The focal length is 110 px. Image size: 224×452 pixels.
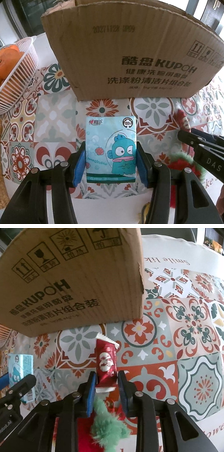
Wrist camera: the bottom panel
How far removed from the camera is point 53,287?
0.246 feet

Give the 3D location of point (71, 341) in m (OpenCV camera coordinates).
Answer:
(-0.065, 0.002, 0.163)

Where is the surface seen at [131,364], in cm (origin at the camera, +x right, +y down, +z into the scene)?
(2.6, 3.1, 13.2)

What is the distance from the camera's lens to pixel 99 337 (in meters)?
0.129

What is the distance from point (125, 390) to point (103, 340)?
0.065m

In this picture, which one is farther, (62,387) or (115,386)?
(62,387)

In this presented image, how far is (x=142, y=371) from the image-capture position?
0.126 meters

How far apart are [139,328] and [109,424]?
12.4 centimetres

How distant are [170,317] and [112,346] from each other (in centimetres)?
9.8

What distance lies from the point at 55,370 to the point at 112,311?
0.432 feet

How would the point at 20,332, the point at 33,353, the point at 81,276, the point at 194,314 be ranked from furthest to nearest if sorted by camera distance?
the point at 33,353, the point at 20,332, the point at 194,314, the point at 81,276

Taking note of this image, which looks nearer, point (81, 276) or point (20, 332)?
point (81, 276)

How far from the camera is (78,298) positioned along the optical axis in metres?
0.095

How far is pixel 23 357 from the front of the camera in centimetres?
10.3

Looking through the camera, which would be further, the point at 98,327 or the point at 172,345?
the point at 98,327

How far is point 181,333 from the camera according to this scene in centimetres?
12.9

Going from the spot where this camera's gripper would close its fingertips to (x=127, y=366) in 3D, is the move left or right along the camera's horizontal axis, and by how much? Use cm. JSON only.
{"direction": "right", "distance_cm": 2.5}

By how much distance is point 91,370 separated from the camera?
141 mm

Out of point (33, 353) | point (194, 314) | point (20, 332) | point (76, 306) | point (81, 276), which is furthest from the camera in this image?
point (33, 353)

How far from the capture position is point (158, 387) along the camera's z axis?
11.5cm

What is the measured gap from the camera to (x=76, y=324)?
148mm

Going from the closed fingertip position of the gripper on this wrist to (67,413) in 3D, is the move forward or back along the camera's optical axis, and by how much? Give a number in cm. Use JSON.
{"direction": "back", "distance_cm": 7.7}

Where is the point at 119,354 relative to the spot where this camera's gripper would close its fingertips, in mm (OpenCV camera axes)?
(15, -26, 13)

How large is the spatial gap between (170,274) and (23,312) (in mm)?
266

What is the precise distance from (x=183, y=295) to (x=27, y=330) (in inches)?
11.32

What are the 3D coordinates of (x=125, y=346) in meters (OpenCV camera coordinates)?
(0.018, 0.009, 0.141)

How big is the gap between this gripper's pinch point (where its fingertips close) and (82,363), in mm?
44
